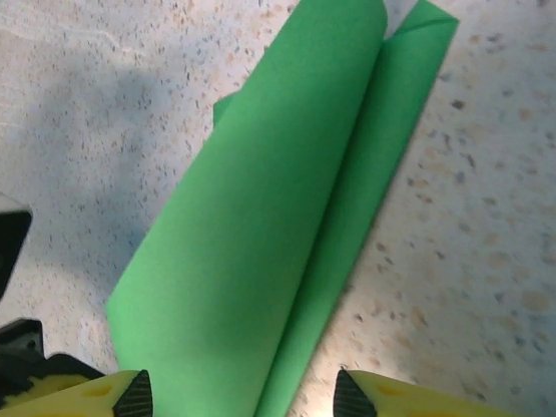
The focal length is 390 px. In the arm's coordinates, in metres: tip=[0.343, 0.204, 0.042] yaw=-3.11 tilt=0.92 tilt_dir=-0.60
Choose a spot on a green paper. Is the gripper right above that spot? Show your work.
Green paper: pixel (220, 306)
Spot straight below the gripper: (325, 362)
Error right in the image ≈ -0.015 m
Error up in the image ≈ 0.018 m
Image right, in the arm's axes = (cos(yaw), sin(yaw)) = (cos(-3.11), sin(-3.11)) = (-1.000, -0.032)
Image up, in the arm's axes = (-sin(yaw), cos(yaw)) = (0.032, -1.000)
Move = error right × image right + error up × image up = -0.015 × (-1.000, -0.032) + 0.018 × (0.032, -1.000) = (0.016, -0.018) m
New position = tip + move = (0.343, 0.204) + (0.016, -0.018) = (0.359, 0.186) m
Distance to move = √(0.016² + (-0.018)²) = 0.024 m
Lined up (within 0.02 m)? 0.024 ≥ 0.02, so no
